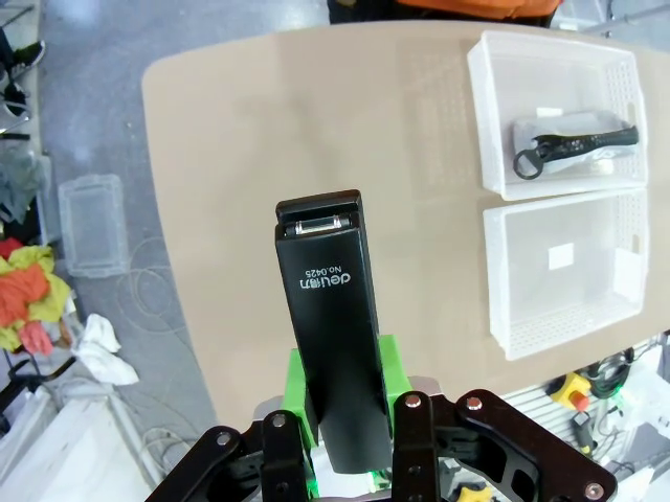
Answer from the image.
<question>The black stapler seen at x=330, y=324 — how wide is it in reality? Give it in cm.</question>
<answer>Roughly 2.6 centimeters.</answer>
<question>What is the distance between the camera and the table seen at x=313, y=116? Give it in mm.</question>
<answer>Maybe 457 millimeters.</answer>
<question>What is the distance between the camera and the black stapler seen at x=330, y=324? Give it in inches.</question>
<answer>4.7 inches, roughly.</answer>
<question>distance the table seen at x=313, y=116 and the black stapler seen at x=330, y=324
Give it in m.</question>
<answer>roughly 0.393 meters</answer>
